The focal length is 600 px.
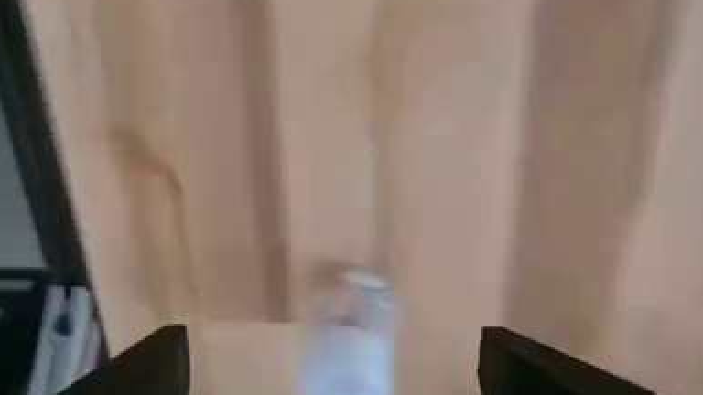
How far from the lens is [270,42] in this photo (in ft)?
0.742

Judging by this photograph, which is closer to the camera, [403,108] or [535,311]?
[403,108]

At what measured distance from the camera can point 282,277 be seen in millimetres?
263

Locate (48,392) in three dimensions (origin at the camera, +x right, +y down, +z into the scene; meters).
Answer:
(-0.139, 0.089, 0.253)

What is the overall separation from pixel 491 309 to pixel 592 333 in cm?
4.4

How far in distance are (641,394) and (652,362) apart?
21.3 centimetres

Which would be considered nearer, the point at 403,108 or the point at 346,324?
the point at 403,108

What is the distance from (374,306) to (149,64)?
0.140 meters

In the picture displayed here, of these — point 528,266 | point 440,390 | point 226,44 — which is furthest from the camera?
point 440,390

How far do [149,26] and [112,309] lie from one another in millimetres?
137

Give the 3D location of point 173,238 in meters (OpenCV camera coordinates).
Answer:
(-0.081, 0.019, 0.261)

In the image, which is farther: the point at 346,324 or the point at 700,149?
the point at 346,324

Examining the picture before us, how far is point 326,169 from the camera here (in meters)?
0.243

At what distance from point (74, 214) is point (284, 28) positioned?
0.131 meters

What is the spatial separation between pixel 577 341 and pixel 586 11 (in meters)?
0.135

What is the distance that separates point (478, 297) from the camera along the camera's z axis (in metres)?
0.259

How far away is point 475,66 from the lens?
0.734ft

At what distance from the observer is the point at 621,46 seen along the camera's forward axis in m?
0.218

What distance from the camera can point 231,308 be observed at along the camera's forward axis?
0.273 metres

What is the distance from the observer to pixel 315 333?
0.274 meters

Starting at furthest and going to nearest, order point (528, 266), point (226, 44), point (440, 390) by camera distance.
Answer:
point (440, 390) → point (528, 266) → point (226, 44)

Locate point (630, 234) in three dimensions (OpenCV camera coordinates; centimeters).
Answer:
(10.8, 1.5, 24.4)

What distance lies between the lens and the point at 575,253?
0.814 feet
